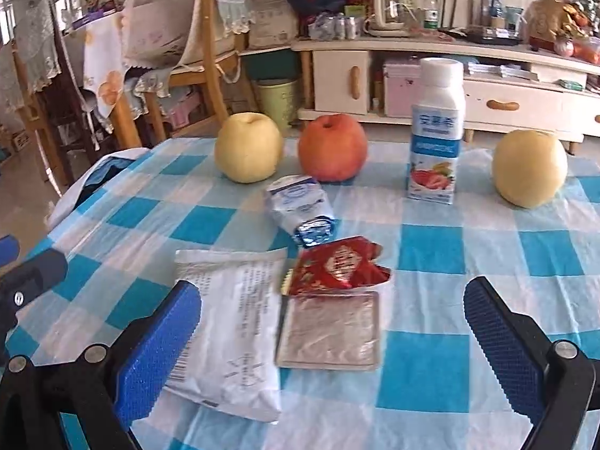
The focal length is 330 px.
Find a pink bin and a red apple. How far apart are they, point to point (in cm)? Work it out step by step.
Pink bin: pixel (399, 73), depth ≈ 126.7 cm
Red apple: pixel (334, 145), depth ≈ 33.3 cm
Difference in the image plane ≈ 51.0 cm
Depth difference = 126.7 - 33.3 = 93.4 cm
Total distance = √(difference in the image plane² + depth difference²) = √(51.0² + 93.4²) = 106.4 cm
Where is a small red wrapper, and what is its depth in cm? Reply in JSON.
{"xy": [339, 265], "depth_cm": 22.5}
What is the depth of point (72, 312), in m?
0.21
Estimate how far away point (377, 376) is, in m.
0.18
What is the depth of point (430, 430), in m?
0.14
